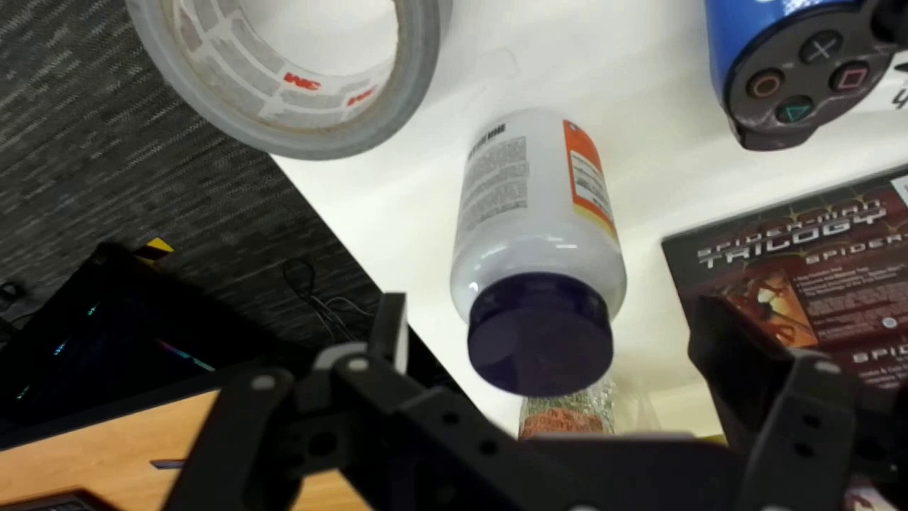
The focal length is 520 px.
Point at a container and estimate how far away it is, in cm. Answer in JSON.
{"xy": [533, 206], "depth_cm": 17.1}
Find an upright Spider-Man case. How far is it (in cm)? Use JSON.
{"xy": [801, 283], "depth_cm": 22.3}
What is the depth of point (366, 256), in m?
0.30
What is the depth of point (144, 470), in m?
0.62
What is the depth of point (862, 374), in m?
0.19
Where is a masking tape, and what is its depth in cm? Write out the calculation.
Position in the image: (333, 138)
Edge pixels: (166, 79), (431, 79)
Apparent span = 431 - 166 = 265 px
Actual span ≈ 9.6 cm
Depth = focal length · actual span / apparent span = 520 · 9.6 / 265 = 18.8 cm
